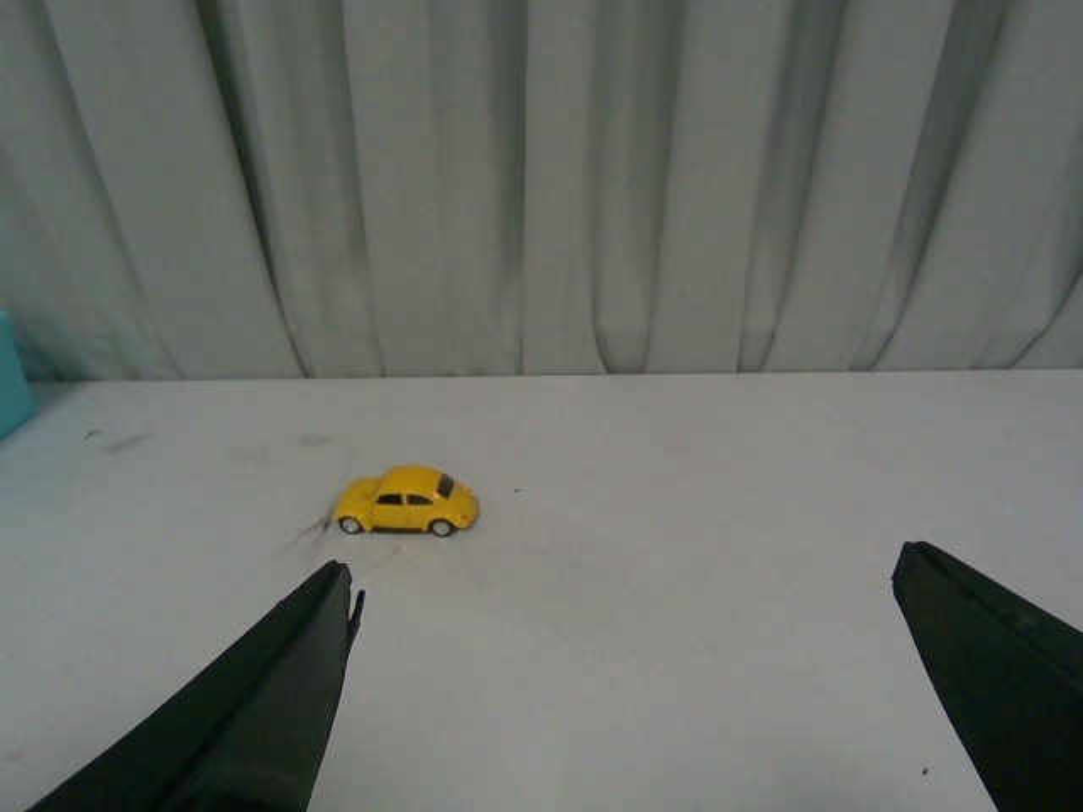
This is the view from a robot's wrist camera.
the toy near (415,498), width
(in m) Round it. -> The toy near (415,498): about 0.05 m.
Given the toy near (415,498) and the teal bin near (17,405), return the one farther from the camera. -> The farther one is the teal bin.
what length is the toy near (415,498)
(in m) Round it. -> About 0.10 m.
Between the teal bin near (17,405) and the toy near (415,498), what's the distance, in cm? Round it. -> About 42 cm apart.
